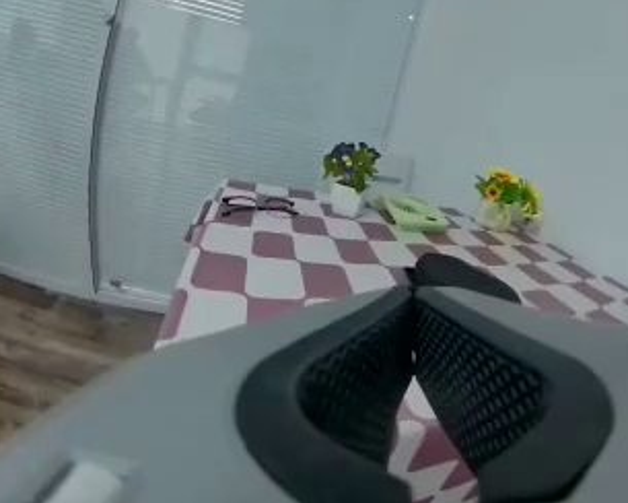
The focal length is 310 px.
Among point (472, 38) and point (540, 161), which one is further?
point (472, 38)

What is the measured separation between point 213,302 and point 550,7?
3.552ft

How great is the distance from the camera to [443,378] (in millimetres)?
93

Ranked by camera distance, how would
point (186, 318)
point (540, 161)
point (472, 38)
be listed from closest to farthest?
1. point (186, 318)
2. point (540, 161)
3. point (472, 38)

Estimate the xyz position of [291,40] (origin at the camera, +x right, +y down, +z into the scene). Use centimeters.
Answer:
(-11.8, -69.6, 91.7)

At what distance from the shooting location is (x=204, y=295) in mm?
366

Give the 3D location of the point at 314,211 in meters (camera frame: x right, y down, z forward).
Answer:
(-0.001, -0.080, 0.646)

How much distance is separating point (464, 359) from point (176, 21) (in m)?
1.197

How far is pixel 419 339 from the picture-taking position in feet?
0.353

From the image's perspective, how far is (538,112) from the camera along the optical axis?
64.7 cm

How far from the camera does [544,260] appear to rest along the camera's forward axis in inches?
22.38

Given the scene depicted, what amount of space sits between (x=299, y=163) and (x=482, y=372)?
112.6cm

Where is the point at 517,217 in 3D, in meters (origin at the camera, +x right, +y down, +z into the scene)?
(0.519, -0.059, 0.698)

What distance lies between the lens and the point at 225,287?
0.387 m

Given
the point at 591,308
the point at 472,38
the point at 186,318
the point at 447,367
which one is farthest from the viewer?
the point at 472,38

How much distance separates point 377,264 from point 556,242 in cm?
52.1

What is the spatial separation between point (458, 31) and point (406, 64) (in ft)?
0.899

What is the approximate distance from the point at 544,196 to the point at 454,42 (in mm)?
755

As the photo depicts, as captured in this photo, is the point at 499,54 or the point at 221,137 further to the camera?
the point at 221,137

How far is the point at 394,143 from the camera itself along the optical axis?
1.128 meters

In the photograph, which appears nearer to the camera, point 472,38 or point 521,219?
point 521,219

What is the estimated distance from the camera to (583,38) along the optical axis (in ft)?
1.509

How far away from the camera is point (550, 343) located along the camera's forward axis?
61mm
